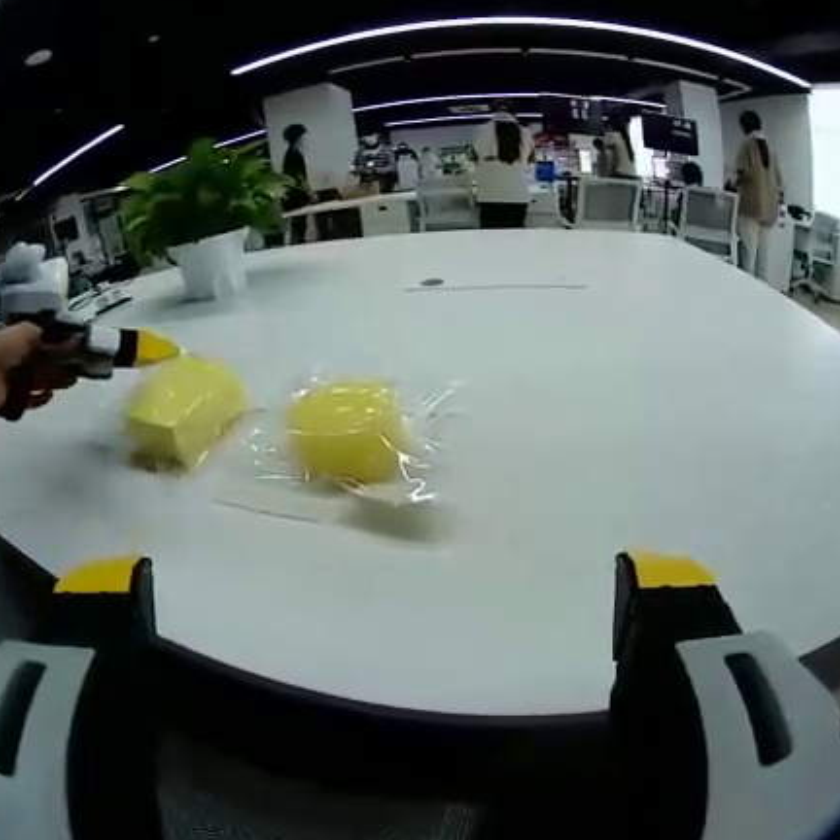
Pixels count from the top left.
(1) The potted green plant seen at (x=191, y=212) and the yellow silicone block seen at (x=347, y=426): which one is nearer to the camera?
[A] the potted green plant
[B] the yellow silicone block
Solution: B
